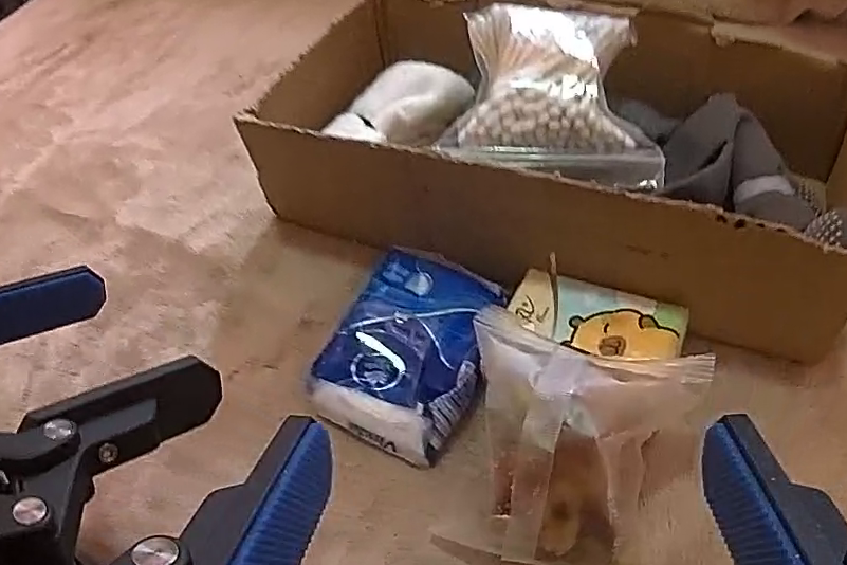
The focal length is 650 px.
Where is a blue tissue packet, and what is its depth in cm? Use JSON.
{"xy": [394, 377], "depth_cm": 23.3}
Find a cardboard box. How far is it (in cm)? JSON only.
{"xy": [758, 286], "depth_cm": 21.3}
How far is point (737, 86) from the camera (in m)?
0.29
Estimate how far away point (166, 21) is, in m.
0.50
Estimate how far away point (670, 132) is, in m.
0.28
